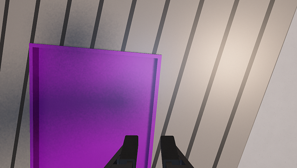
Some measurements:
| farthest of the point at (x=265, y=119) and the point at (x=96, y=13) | the point at (x=265, y=119) |
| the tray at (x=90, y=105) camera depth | 0.282 meters |
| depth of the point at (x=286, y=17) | 0.250 meters |
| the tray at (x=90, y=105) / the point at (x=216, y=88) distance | 0.174 meters |
